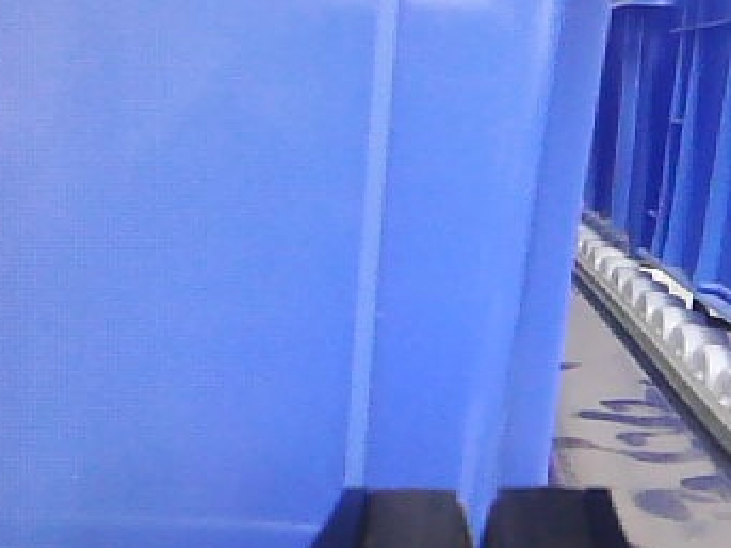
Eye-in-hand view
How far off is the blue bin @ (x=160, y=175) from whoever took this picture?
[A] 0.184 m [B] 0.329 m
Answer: [A]
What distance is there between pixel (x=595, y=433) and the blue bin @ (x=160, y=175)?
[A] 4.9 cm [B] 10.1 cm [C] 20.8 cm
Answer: [C]
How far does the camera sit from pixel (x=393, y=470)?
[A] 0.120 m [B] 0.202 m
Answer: [B]
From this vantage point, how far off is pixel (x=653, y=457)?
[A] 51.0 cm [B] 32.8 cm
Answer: [B]
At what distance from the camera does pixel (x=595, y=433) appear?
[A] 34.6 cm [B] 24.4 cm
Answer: [A]
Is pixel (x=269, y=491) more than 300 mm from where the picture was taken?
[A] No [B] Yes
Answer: [A]
